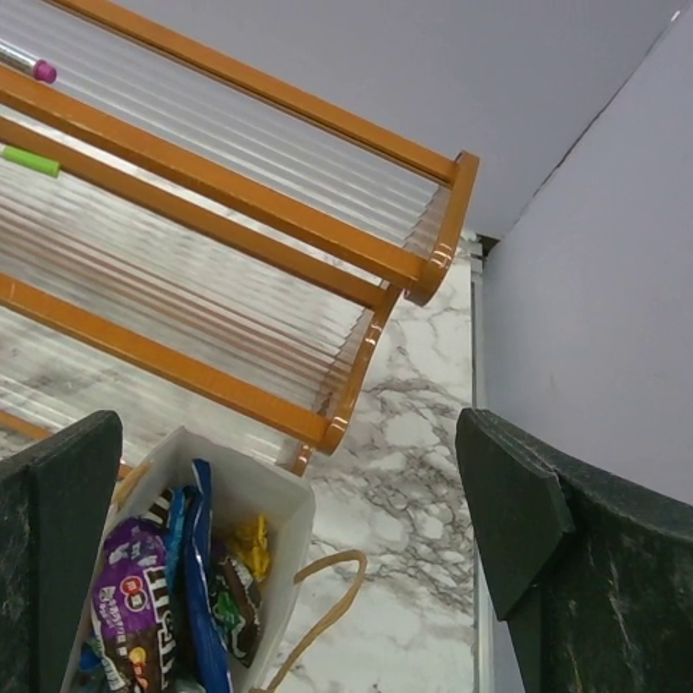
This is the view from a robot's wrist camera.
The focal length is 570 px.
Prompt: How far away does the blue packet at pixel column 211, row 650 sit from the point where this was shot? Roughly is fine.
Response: about 28 cm

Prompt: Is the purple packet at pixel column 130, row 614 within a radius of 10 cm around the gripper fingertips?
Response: no

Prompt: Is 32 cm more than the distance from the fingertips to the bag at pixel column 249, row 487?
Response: yes

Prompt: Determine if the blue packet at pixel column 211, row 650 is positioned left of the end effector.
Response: yes

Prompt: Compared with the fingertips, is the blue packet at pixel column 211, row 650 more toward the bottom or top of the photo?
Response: bottom

